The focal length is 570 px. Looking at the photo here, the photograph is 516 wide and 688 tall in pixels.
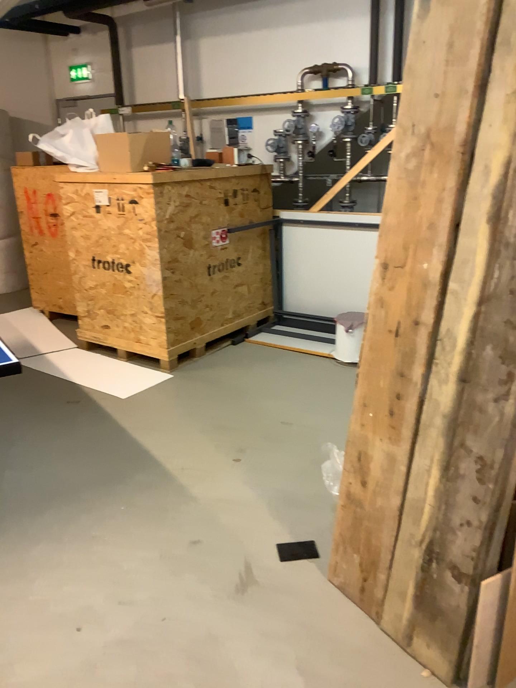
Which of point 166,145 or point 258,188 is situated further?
point 258,188

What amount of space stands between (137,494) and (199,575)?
0.64m

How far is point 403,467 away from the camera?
1.77 meters

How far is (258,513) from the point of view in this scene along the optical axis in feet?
8.17

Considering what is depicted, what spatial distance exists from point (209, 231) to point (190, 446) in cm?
186

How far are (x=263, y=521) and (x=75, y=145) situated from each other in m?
3.00

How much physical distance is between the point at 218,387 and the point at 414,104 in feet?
8.12

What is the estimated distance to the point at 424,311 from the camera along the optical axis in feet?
5.49

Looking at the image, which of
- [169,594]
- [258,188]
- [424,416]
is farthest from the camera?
[258,188]

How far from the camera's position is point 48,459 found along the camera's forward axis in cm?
297

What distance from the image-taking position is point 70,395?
375cm

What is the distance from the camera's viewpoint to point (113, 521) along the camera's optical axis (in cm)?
246

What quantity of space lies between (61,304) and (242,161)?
6.38ft

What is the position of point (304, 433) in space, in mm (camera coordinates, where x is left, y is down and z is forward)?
(-262, 539, 3195)

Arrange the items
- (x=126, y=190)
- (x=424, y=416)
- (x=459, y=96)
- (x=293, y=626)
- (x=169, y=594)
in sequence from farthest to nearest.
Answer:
(x=126, y=190), (x=169, y=594), (x=293, y=626), (x=424, y=416), (x=459, y=96)

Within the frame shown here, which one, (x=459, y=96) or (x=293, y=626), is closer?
(x=459, y=96)

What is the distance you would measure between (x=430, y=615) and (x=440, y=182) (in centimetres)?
127

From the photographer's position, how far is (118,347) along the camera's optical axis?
4.36 m

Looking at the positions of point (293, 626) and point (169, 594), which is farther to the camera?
point (169, 594)

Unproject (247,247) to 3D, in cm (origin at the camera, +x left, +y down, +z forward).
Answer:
(8, -74, 473)

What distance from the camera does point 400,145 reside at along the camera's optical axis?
1723 mm

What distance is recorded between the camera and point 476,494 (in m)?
1.56

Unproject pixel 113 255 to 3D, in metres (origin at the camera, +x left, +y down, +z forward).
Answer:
(1.05, -0.59, 4.15)
